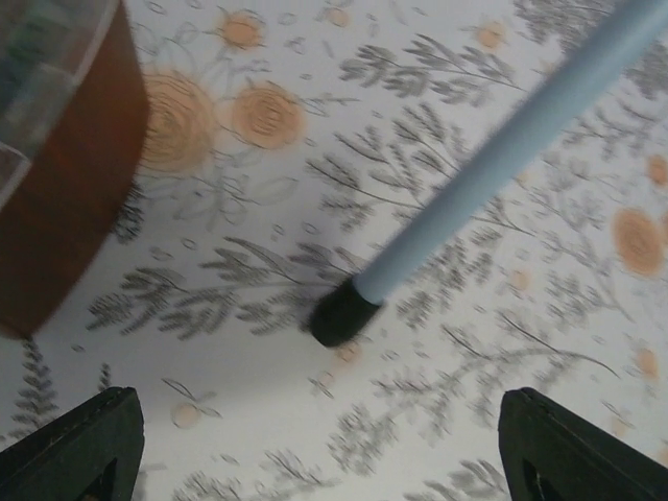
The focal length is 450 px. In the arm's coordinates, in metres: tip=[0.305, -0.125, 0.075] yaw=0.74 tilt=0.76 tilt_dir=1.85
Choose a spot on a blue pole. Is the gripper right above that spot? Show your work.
Blue pole: at (639, 20)
Where the gripper would land: (246, 390)
Offset right in the image: about 0.065 m
Offset up in the image: about 0.086 m
Image right, in the arm's axes = (cos(yaw), sin(yaw)) = (cos(0.74), sin(0.74)) = (0.738, 0.674)
Image up, in the arm's axes = (-sin(yaw), cos(yaw)) = (-0.674, 0.738)
Move = offset right * image right + offset up * image up = 0.065 * (0.738, 0.674) + 0.086 * (-0.674, 0.738) = (-0.010, 0.107) m
Goal = tip + move = (0.305, -0.125) + (-0.010, 0.107) = (0.295, -0.018) m
Distance to move = sqrt((-0.010)^2 + 0.107^2) = 0.107 m
Lined up (within 0.02 m)? 0.107 >= 0.02, so no
